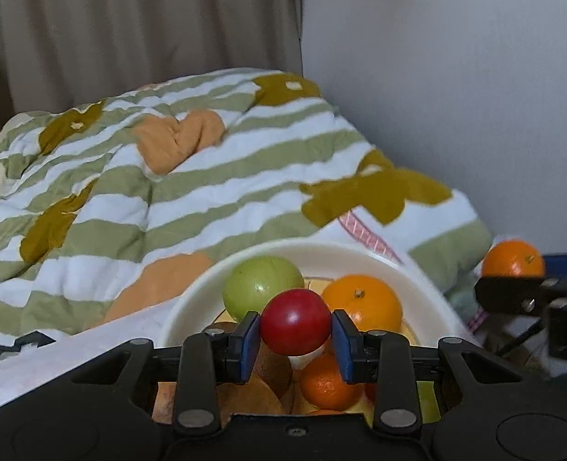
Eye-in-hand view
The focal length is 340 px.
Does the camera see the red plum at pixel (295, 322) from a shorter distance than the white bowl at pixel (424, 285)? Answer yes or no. Yes
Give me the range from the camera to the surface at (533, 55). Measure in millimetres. 421 mm or so.
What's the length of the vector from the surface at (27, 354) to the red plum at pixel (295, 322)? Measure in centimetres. I'd say 28.8 cm.
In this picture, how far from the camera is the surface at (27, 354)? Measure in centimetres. The surface at (27, 354) sits about 24.9 cm away.
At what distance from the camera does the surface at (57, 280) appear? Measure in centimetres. It's 44.3 cm away.
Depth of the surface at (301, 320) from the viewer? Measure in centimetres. 13.9 cm or so.
